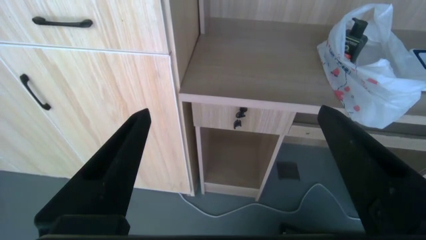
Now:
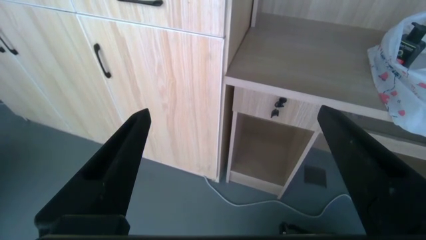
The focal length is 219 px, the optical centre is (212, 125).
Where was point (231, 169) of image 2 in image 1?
[205, 181]
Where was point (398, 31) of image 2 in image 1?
[341, 27]
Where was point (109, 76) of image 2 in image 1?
[48, 107]
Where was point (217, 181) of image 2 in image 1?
[192, 195]
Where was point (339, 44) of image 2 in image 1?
[290, 43]
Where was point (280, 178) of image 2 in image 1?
[255, 180]
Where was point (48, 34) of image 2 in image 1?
out of view
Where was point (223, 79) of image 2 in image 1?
[178, 96]
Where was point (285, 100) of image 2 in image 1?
[245, 109]
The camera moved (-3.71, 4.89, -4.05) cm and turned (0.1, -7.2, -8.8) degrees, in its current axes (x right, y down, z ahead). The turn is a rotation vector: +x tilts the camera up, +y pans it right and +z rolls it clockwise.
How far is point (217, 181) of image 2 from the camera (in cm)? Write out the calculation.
Match in image 1: (192, 195)
Lens distortion: small
With the camera's turn undone = (192, 195) rotated by (-0.1, 7.2, 8.8) degrees = (209, 193)
Shift in y = 193 - 181 = 12 px
Pixels from centre = 193 - 125 = 68 px
Depth = (focal length · move down - pixels from centre · move ahead) / shift = (219 · 4.89 - 68 · (-4.05)) / 12 = (1070.91 - (-275.4)) / 12 = 1346.31 / 12 = 112.2 cm
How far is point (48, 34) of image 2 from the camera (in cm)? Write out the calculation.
Match in image 1: out of view, so can't triangulate
Depth ≈ 69.2 cm
